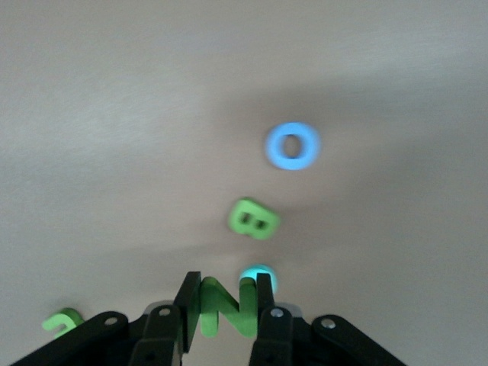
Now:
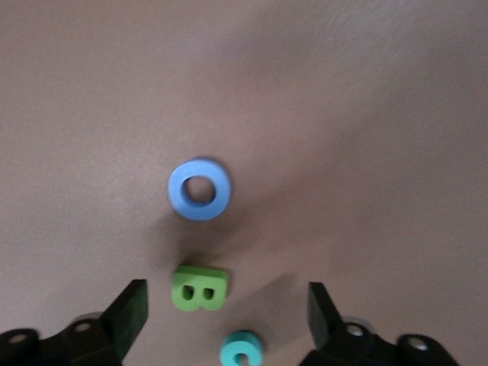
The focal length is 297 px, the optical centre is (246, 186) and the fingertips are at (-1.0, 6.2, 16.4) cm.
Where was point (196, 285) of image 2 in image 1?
[254, 215]
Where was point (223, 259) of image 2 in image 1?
[283, 204]
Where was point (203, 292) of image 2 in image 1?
[256, 223]
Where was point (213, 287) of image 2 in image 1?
[268, 221]
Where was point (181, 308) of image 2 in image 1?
[233, 229]
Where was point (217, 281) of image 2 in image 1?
[273, 218]
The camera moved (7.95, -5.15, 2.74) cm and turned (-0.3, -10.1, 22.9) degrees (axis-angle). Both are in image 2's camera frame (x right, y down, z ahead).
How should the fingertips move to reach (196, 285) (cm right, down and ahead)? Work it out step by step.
In image 1: (254, 215)
Lens distortion: small
Without the rotation = (254, 215) rotated by (0.3, 10.1, -22.9) degrees = (316, 198)
Disparity in x = 316 - 196 = 120 px
Pixels from centre = 316 - 246 = 70 px
Depth = (focal length * move right - pixels from centre * move ahead) / disparity = (297 * 7.95 - 70 * 2.74) / 120 = (2361.15 - 191.8) / 120 = 2169.35 / 120 = 18.1 cm
Right of the camera = (x - centre x) * depth / focal length = (196 - 246) * 18.1 / 297 = -3.0 cm
Down from the camera = (y - centre y) * depth / focal length = (285 - 186) * 18.1 / 297 = 6.0 cm
From the fingertips = (right, down, depth) - fingertips = (-3.0, 6.0, 18.1) - (-1.0, 6.2, 16.4) = (-2.0, -0.2, 1.7) cm
Between the fingers? no
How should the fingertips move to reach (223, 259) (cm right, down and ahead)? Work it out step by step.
In image 1: (283, 204)
Lens distortion: small
Without the rotation = (283, 204) rotated by (0.3, 10.1, -22.9) degrees = (341, 176)
Disparity in x = 341 - 223 = 118 px
Pixels from centre = 341 - 246 = 95 px
Depth = (focal length * move right - pixels from centre * move ahead) / disparity = (297 * 7.95 - 95 * 2.74) / 118 = (2361.15 - 260.3) / 118 = 2100.85 / 118 = 17.8 cm
Right of the camera = (x - centre x) * depth / focal length = (223 - 246) * 17.8 / 297 = -1.4 cm
Down from the camera = (y - centre y) * depth / focal length = (259 - 186) * 17.8 / 297 = 4.4 cm
From the fingertips = (right, down, depth) - fingertips = (-1.4, 4.4, 17.8) - (-1.0, 6.2, 16.4) = (-0.4, -1.8, 1.4) cm
Between the fingers? no
